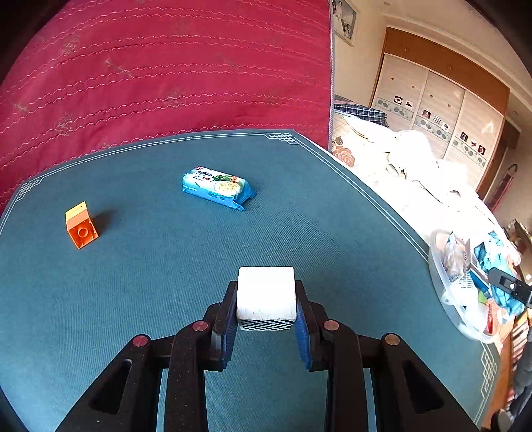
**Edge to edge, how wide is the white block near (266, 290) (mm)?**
30 mm

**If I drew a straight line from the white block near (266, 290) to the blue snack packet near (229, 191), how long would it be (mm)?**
164 mm

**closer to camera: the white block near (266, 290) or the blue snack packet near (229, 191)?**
the white block

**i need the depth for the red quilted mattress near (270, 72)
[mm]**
506 mm

